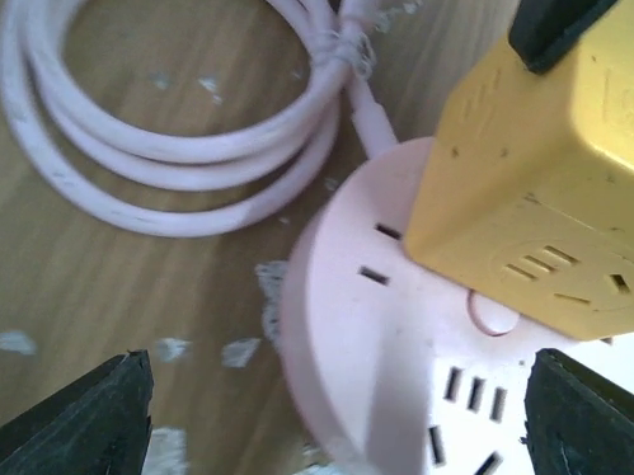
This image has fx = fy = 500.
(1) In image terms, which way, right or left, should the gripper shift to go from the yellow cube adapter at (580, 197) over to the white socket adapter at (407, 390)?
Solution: left
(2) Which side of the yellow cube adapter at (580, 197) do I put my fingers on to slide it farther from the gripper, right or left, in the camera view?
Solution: left
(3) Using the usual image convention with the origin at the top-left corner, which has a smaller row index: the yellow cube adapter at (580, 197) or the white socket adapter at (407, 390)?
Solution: the yellow cube adapter
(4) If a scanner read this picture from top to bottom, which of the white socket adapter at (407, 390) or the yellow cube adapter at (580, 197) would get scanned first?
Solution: the yellow cube adapter
